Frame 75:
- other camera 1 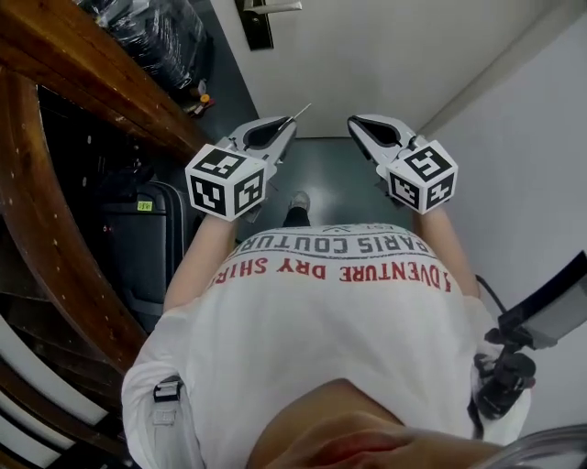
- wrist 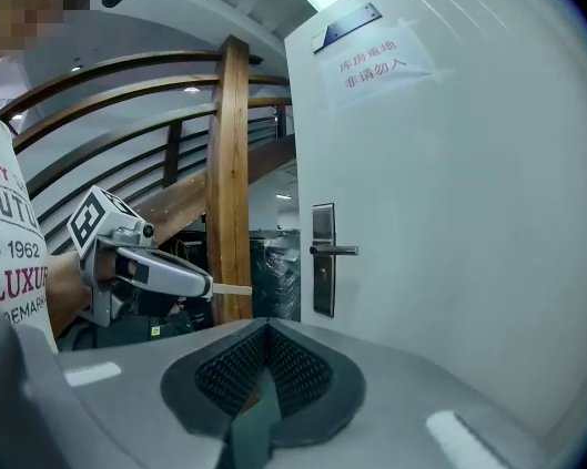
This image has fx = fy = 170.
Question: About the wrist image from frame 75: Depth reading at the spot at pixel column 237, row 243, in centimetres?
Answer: Roughly 71.4 centimetres

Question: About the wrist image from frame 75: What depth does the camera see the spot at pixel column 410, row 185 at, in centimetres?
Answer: Roughly 34.1 centimetres

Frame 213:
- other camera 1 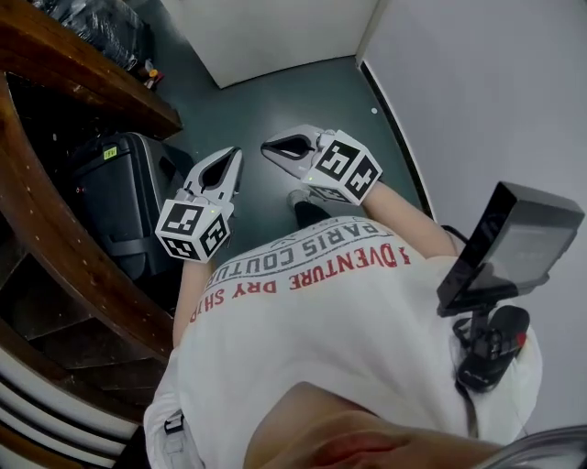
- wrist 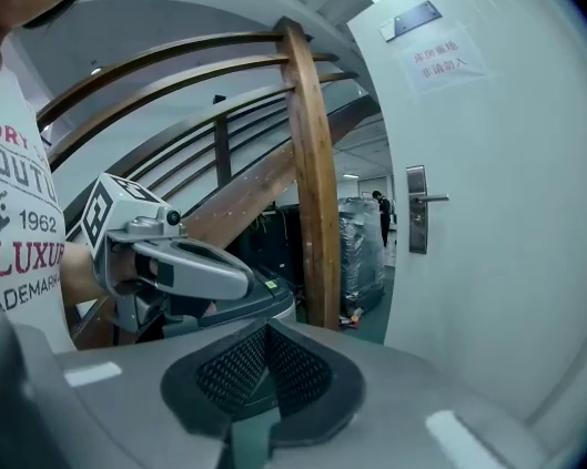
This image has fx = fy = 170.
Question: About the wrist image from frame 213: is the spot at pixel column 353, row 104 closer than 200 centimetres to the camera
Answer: Yes

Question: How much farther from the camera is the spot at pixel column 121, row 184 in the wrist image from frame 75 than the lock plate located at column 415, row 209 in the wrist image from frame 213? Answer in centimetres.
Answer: 64.0 centimetres

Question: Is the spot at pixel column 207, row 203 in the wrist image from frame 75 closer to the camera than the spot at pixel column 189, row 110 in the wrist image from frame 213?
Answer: Yes

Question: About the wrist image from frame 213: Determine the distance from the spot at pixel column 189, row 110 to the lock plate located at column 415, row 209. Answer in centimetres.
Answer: Roughly 254.5 centimetres

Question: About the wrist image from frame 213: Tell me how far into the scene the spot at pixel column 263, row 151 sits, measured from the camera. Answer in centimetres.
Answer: Roughly 219.4 centimetres

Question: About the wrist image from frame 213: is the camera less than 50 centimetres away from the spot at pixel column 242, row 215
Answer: No

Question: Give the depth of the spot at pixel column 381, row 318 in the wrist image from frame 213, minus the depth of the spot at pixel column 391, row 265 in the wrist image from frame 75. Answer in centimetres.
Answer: 101.1 centimetres

